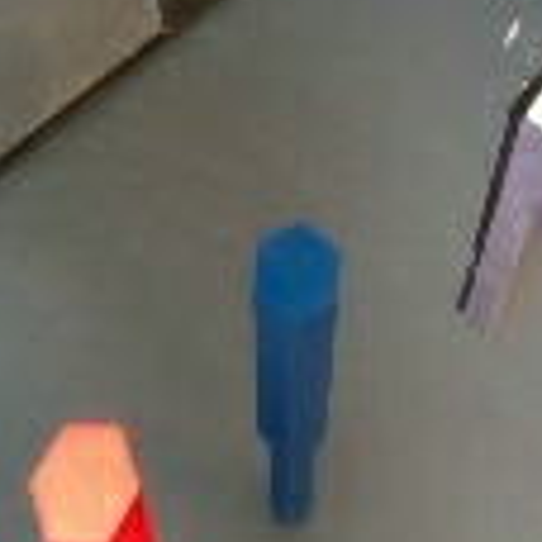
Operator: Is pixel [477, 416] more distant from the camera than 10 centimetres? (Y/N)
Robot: Y.
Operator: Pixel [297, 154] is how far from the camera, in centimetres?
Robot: 32.9
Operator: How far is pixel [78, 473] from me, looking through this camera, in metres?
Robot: 0.153
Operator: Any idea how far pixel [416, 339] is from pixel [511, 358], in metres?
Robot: 0.036
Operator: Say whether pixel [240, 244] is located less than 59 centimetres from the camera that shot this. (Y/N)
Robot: Y.
